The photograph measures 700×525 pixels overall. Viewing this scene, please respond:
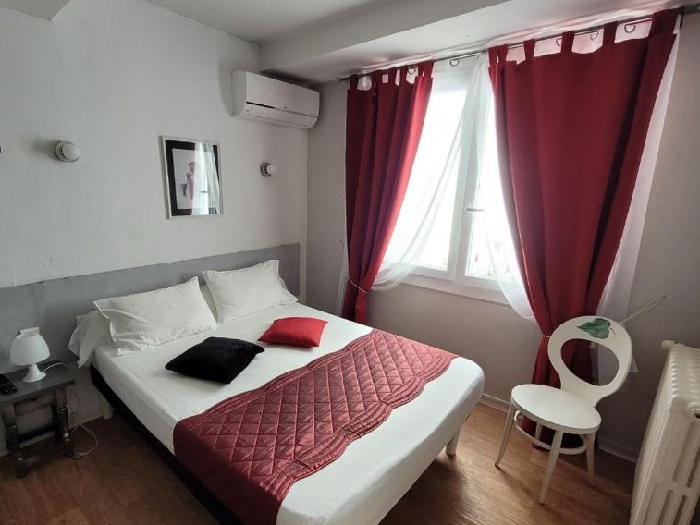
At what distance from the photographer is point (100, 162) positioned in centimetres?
206

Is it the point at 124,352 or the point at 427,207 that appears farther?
the point at 427,207

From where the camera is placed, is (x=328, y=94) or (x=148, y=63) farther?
(x=328, y=94)

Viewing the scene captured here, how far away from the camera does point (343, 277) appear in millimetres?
3188

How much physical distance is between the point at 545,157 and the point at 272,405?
200cm

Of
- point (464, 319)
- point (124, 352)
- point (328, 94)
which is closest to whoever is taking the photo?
point (124, 352)

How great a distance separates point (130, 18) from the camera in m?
2.11

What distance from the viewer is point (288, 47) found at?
2.65 metres

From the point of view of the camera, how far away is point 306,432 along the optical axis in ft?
4.56

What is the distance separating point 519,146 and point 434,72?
85 centimetres

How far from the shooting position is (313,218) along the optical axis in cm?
341

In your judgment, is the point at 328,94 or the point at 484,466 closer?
the point at 484,466

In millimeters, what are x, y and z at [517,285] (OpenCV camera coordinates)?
(1051, 158, 2344)

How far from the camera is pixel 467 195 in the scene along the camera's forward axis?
2558 millimetres

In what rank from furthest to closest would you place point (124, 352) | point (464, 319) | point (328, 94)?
point (328, 94) → point (464, 319) → point (124, 352)

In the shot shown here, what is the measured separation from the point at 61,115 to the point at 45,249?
0.75m

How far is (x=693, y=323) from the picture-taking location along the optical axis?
1929mm

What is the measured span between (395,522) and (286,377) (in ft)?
2.79

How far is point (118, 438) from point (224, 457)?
129cm

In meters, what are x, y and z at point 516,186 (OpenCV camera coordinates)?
(0.97, -0.44, 2.22)

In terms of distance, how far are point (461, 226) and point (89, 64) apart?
252 centimetres

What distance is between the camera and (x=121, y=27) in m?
2.08

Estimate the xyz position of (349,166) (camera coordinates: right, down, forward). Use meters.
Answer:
(-0.03, -0.78, 2.99)
